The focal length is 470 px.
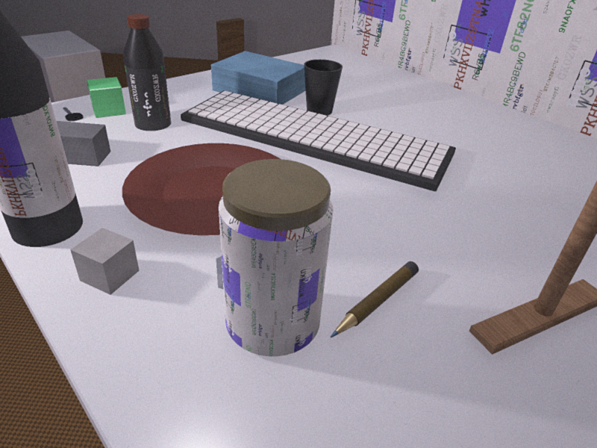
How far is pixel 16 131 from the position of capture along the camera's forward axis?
1.431ft

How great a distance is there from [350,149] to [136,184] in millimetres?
309

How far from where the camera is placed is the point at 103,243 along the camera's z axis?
460mm

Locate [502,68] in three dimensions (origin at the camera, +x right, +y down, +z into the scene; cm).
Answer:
(39.5, -30.1, 90.3)

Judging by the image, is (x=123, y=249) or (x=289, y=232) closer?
(x=289, y=232)

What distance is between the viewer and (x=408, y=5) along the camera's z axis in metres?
1.007

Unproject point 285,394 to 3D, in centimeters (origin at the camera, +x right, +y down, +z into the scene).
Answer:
(-1.1, 14.0, 38.2)

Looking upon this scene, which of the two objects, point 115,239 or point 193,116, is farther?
point 193,116

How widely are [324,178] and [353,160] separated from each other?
33.0 cm

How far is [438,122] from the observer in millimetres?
841

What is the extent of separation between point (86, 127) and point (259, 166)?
401 mm

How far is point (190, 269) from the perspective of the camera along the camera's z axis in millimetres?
496

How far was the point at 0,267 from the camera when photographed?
1.732 meters

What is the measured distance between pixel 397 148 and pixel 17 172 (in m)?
0.500

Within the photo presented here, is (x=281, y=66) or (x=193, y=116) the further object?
(x=281, y=66)

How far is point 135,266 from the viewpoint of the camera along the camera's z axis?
1.584 ft

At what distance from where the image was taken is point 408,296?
1.577 ft

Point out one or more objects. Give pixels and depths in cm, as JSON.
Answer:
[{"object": "bottle", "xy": [145, 76], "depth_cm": 70.1}, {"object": "plate", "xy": [185, 186], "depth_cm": 61.9}, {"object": "key", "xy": [72, 115], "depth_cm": 77.8}, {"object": "cup", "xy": [322, 84], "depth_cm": 79.5}]
